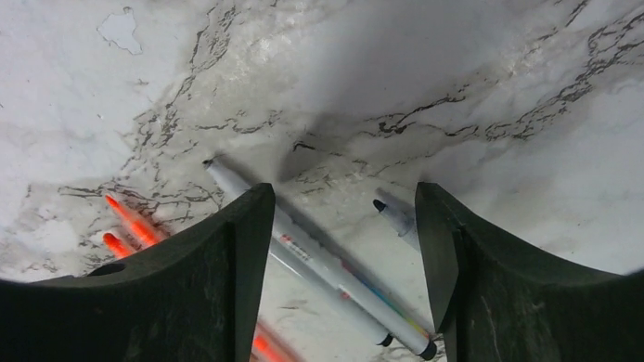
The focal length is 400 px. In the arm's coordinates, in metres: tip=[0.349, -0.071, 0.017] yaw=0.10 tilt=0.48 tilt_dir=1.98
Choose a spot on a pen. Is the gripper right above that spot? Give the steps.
Pen: at (305, 248)
Spot straight below the gripper: (348, 185)
Offset right in the image ≈ -0.019 m
Offset up in the image ≈ -0.032 m
Image right, in the arm's axes = (cos(yaw), sin(yaw)) = (cos(0.10), sin(0.10)) = (0.995, 0.100)
Image up, in the arm's axes = (-sin(yaw), cos(yaw)) = (-0.100, 0.995)
Move = offset right × image right + offset up × image up = -0.019 × (0.995, 0.100) + (-0.032) × (-0.100, 0.995) = (-0.016, -0.034) m
Goal = tip + move = (0.349, -0.071) + (-0.016, -0.034) = (0.333, -0.105) m
Distance to move = √((-0.016)² + (-0.034)²) = 0.038 m
Lined up (within 0.02 m)? 0.038 ≥ 0.02, so no
